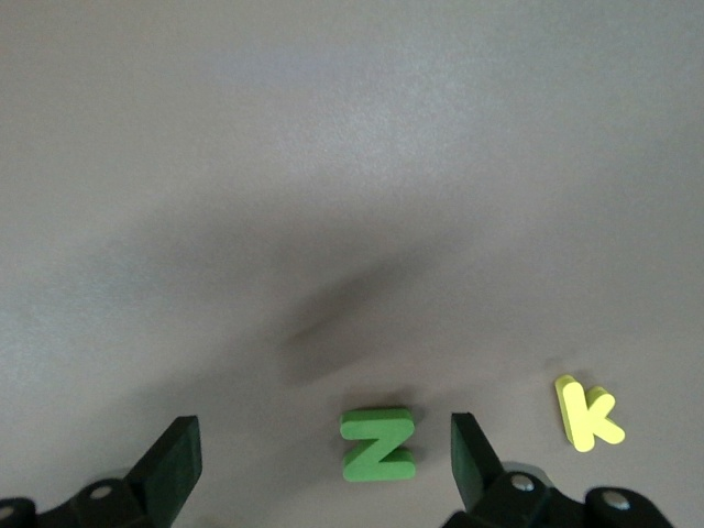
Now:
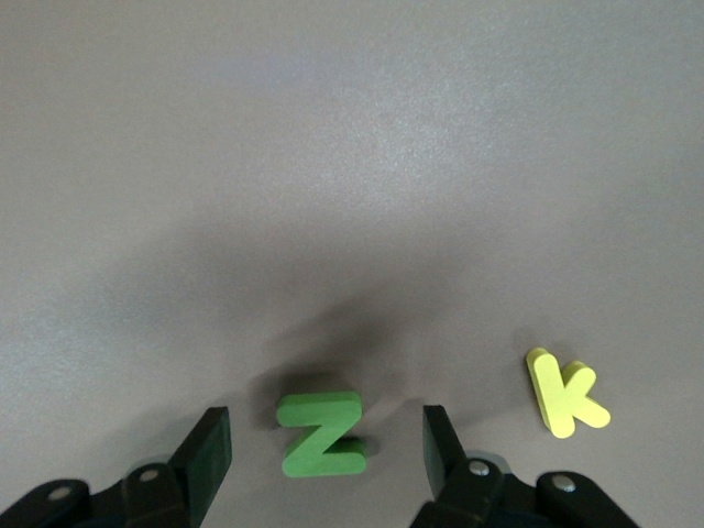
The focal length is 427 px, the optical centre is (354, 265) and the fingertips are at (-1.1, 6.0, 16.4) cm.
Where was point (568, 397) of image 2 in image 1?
[590, 418]
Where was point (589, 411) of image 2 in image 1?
[607, 430]
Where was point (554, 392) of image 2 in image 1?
[579, 413]
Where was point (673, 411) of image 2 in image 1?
[677, 430]
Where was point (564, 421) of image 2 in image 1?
[586, 438]
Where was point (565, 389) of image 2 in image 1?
[588, 412]
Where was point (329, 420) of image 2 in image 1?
[386, 434]
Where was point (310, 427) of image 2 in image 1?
[369, 440]
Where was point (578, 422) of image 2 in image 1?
[597, 439]
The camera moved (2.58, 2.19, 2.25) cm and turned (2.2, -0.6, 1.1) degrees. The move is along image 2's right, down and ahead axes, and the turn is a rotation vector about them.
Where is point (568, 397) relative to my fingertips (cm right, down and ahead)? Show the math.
Same point in image 1: (590, 418)
Lens distortion: small
Corrected for the turn = (590, 418) rotated by (-2.2, 0.6, -1.1) degrees = (602, 433)
Disparity in y = 433 − 397 = 36 px
Pixels from centre = 433 − 265 = 168 px
Depth = (focal length × move down − pixels from centre × move ahead) ÷ disparity = (427 × 2.19 − 168 × 2.25) ÷ 36 = (935.13 − 378) ÷ 36 = 557.13 ÷ 36 = 15.5 cm
Right of the camera = (x − centre x) × depth ÷ focal length = (568 − 354) × 15.5 ÷ 427 = 7.8 cm
Down from the camera = (y − centre y) × depth ÷ focal length = (397 − 265) × 15.5 ÷ 427 = 4.8 cm
From the fingertips = (right, down, depth) − fingertips = (7.8, 4.8, 15.5) − (-1.1, 6.0, 16.4) = (8.9, -1.2, -0.9) cm
Is that point where the fingertips would close? no
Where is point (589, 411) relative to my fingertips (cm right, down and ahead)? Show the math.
Same point in image 1: (607, 430)
Lens distortion: small
Corrected for the turn = (607, 430) rotated by (-2.2, 0.6, -1.1) degrees = (620, 445)
Disparity in y = 445 − 411 = 34 px
Pixels from centre = 445 − 265 = 180 px
Depth = (focal length × move down − pixels from centre × move ahead) ÷ disparity = (427 × 2.19 − 180 × 2.25) ÷ 34 = (935.13 − 405) ÷ 34 = 530.13 ÷ 34 = 15.6 cm
Right of the camera = (x − centre x) × depth ÷ focal length = (589 − 354) × 15.6 ÷ 427 = 8.6 cm
Down from the camera = (y − centre y) × depth ÷ focal length = (411 − 265) × 15.6 ÷ 427 = 5.3 cm
From the fingertips = (right, down, depth) − fingertips = (8.6, 5.3, 15.6) − (-1.1, 6.0, 16.4) = (9.7, -0.7, -0.8) cm
Is that point where the fingertips would close? no
